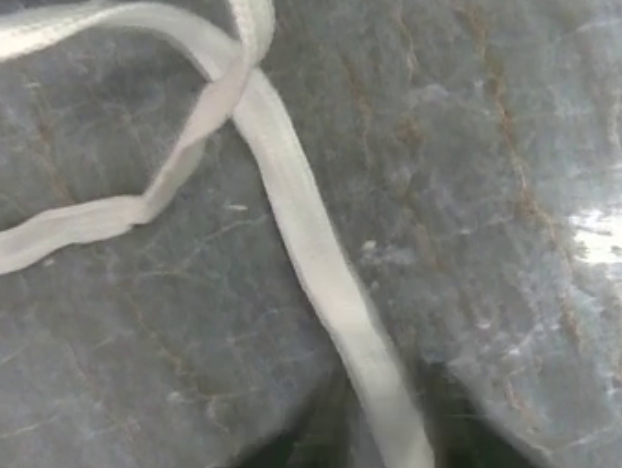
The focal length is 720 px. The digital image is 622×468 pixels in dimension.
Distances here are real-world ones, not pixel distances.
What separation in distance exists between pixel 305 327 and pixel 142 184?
0.146 feet

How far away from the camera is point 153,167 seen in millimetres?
152

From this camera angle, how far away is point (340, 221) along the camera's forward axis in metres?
0.145

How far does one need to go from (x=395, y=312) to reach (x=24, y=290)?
0.082 metres

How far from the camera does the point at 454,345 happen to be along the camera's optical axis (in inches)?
5.73

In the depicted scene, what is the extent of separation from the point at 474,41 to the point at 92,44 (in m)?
0.074

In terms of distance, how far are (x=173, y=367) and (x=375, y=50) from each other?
8.1cm

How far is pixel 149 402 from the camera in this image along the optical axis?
6.52 inches

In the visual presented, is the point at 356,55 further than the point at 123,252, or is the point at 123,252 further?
the point at 123,252

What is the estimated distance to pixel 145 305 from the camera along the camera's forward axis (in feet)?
0.524

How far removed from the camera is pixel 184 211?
15.2cm

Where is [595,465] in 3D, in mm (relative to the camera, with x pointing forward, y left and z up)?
(145, -61, -49)

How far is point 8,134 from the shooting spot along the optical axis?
158 mm

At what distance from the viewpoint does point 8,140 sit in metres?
0.158

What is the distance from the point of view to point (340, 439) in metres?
0.107

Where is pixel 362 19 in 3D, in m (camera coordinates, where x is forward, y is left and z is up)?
(0.135, -0.010, 0.039)

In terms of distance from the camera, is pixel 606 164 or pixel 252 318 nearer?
pixel 606 164

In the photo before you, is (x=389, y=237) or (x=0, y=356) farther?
(x=0, y=356)

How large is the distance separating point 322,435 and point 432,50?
0.240 feet

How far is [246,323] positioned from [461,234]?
0.050m

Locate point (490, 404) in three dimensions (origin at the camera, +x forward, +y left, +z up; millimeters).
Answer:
(147, -38, -36)
